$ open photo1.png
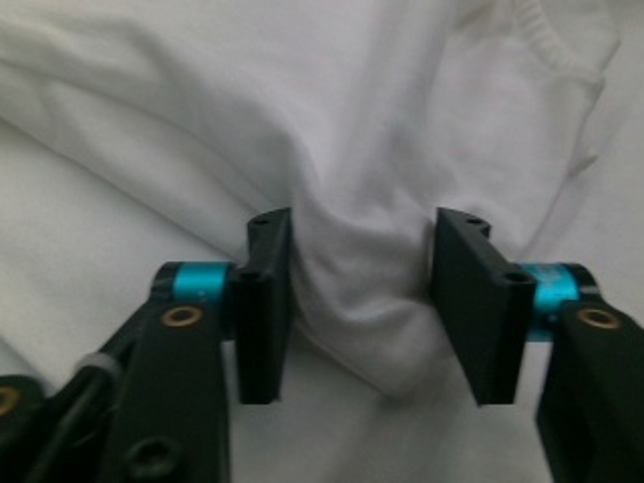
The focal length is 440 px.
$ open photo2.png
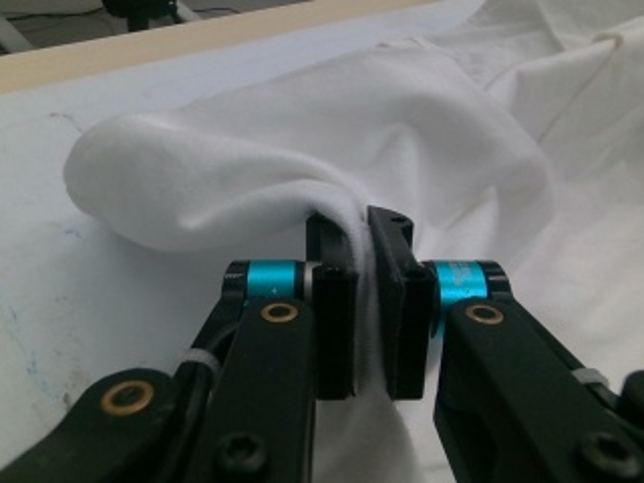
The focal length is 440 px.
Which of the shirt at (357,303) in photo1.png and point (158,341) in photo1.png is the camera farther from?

the shirt at (357,303) in photo1.png

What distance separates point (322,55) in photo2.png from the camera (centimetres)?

34.6cm

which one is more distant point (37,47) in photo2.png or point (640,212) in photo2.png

point (37,47) in photo2.png

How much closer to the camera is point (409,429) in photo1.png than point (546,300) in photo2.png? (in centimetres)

13.1cm

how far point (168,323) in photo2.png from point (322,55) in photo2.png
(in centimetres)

25.6cm

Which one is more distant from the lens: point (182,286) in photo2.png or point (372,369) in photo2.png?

point (182,286) in photo2.png

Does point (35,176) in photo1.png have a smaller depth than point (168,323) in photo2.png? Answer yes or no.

yes

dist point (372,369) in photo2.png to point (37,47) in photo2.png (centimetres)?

170.5cm

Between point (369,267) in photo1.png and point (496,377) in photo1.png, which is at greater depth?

point (369,267) in photo1.png

